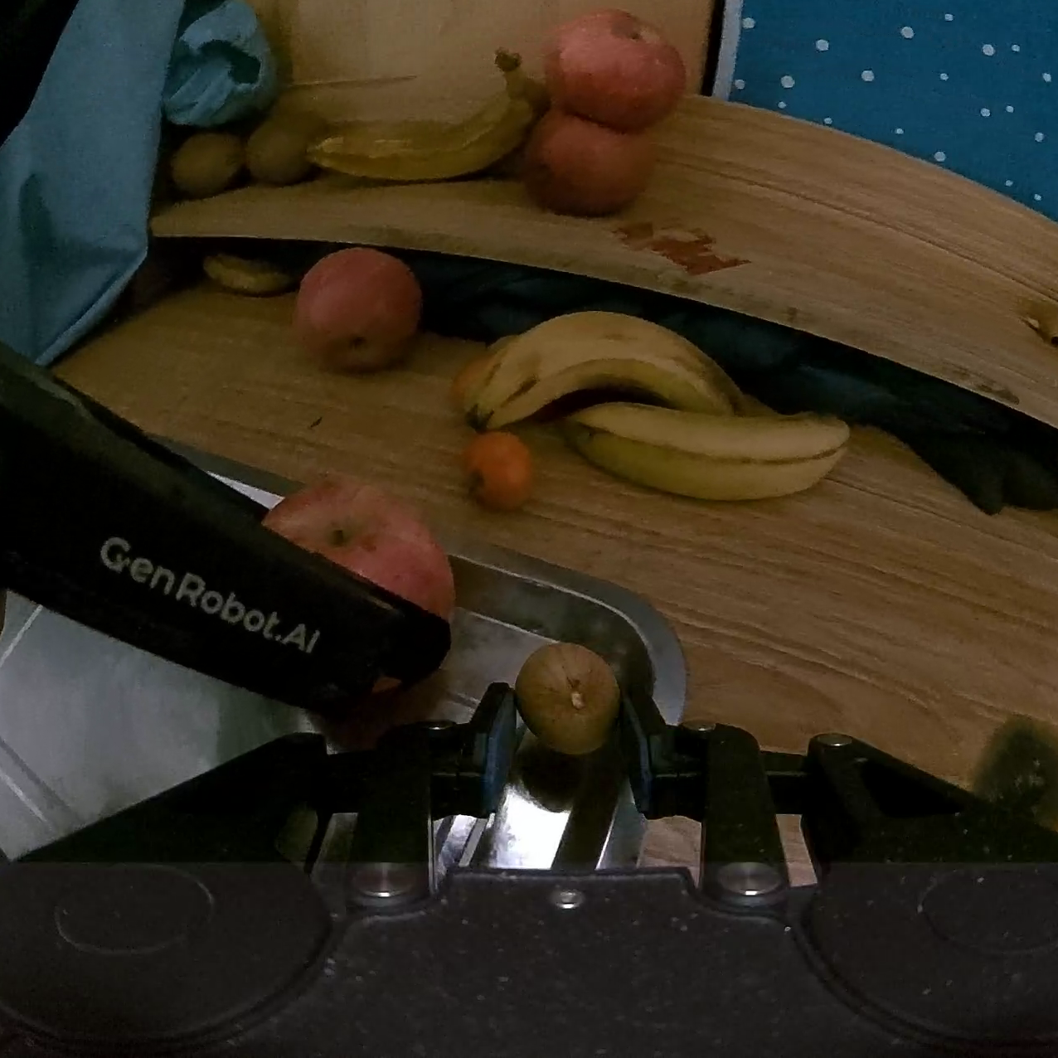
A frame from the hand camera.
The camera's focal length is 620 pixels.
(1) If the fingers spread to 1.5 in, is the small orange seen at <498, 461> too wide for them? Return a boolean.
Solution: false
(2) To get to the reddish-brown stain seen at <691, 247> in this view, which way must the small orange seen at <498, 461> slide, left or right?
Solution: right
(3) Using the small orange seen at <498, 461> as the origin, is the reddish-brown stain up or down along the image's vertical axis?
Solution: up
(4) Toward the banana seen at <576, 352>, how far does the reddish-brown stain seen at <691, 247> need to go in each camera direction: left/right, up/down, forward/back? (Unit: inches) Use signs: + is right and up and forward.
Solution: [-2.3, -2.8, -1.4]
